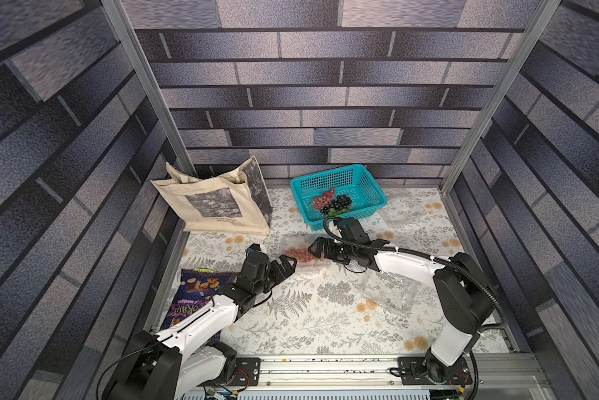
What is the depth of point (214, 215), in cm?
102.5
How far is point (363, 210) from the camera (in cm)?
103.3
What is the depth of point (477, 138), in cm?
103.9
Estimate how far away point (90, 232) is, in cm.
65.8
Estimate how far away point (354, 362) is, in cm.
78.8
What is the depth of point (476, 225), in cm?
104.9
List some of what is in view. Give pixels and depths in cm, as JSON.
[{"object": "beige canvas tote bag", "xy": [239, 201], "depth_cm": 94.9}, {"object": "aluminium base rail", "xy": [353, 388], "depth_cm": 74.8}, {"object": "black grape bunch", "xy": [341, 201], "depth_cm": 113.3}]
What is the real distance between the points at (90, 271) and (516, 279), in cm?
124.6
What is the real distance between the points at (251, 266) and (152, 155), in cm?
60.2
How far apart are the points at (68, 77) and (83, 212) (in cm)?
31.0
